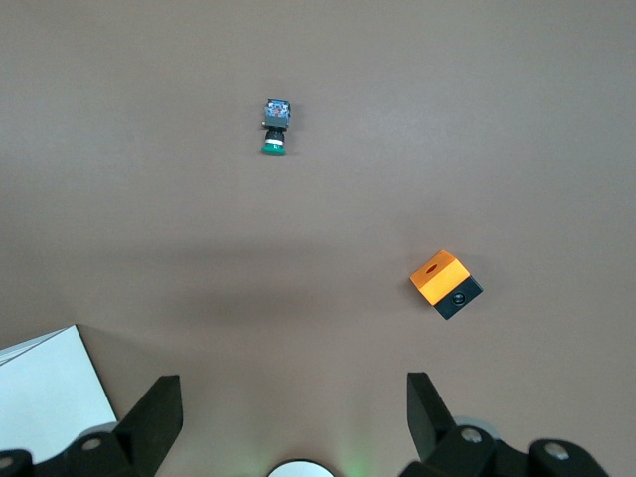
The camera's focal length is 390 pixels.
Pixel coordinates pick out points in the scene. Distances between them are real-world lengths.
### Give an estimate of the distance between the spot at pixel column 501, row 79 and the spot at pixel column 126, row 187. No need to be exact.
That's roughly 62 centimeters.

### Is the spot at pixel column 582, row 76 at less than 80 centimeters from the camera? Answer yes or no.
yes

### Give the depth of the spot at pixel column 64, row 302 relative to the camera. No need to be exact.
Around 67 centimeters.

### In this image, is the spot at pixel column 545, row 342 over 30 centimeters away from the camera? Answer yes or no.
yes

